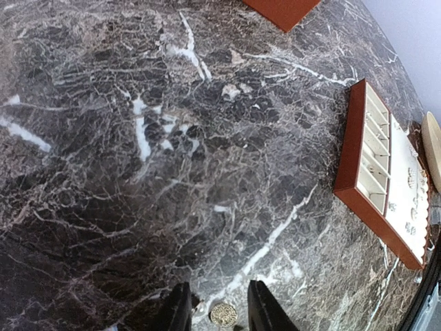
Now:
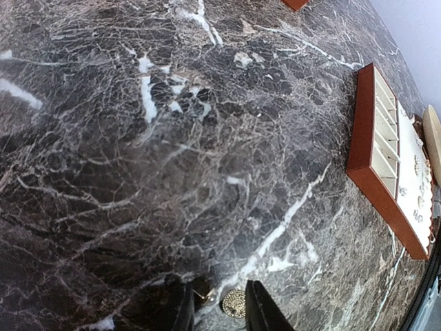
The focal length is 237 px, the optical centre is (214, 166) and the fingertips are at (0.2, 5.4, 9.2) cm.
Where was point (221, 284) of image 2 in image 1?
[209, 298]
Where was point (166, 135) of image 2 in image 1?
[159, 171]
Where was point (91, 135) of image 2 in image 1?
[95, 174]
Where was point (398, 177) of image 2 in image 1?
[388, 193]
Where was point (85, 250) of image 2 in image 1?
[93, 271]
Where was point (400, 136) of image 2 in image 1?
[391, 151]
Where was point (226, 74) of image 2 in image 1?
[214, 108]
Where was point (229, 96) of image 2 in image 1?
[216, 131]
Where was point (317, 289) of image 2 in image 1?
[302, 302]
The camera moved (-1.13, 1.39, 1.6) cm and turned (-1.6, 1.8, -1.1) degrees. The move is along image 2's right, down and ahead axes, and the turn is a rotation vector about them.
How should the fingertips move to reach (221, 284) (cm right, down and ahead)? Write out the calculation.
Same point in image 1: (209, 298)
Lens distortion: large, but it mostly cancels out here
With the camera's turn undone = (209, 298) rotated by (1.6, -1.8, 1.1) degrees = (199, 289)
Disparity in x = 199 − 221 = -22 px
Pixels from centre = 199 − 214 = -15 px
Depth = (focal length × move right − pixels from centre × move ahead) ÷ disparity = (237 × (-1.13) − (-15) × 1.6) ÷ (-22) = (-267.81 − (-24)) ÷ (-22) = -243.81 ÷ (-22) = 11.1 cm
Right of the camera ≈ 0.3 cm
Down from the camera ≈ 6.0 cm
Offset = (right, down, depth) − fingertips = (0.3, 6.0, 11.1) − (0.2, 5.4, 9.2) = (0.1, 0.6, 1.9) cm
Between the fingers? maybe
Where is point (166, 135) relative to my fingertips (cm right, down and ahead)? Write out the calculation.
Same point in image 1: (159, 171)
Lens distortion: small
With the camera's turn undone = (159, 171) rotated by (1.6, -1.8, 1.1) degrees = (151, 163)
Disparity in y = 163 − 135 = 28 px
Pixels from centre = 163 − 166 = -3 px
Depth = (focal length × move down − pixels from centre × move ahead) ÷ disparity = (237 × 1.39 − (-3) × 1.6) ÷ 28 = (329.43 − (-4.8)) ÷ 28 = 334.23 ÷ 28 = 11.9 cm
Right of the camera = (x − centre x) × depth ÷ focal length = (166 − 214) × 11.9 ÷ 237 = -2.4 cm
Down from the camera = (y − centre y) × depth ÷ focal length = (135 − 166) × 11.9 ÷ 237 = -1.6 cm
Offset = (right, down, depth) − fingertips = (-2.4, -1.6, 11.9) − (0.2, 5.4, 9.2) = (-2.6, -7.0, 2.7) cm
Between the fingers? no
